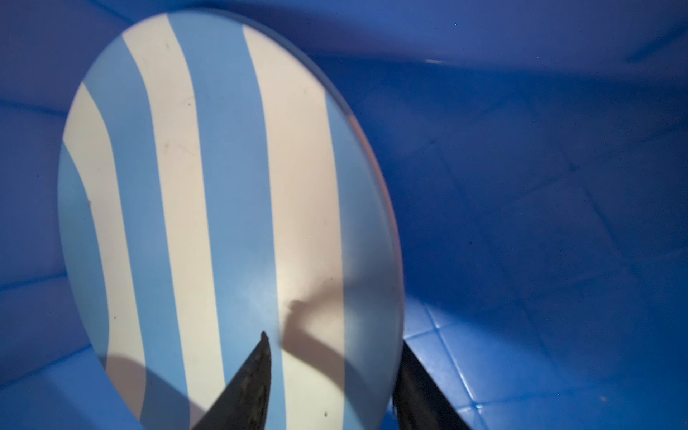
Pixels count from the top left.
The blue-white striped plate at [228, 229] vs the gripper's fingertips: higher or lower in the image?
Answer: Higher.
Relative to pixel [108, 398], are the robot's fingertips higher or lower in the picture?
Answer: Higher.
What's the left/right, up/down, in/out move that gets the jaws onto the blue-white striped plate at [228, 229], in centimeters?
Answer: Left: 4.2cm, up: 3.6cm, forward: 2.8cm.
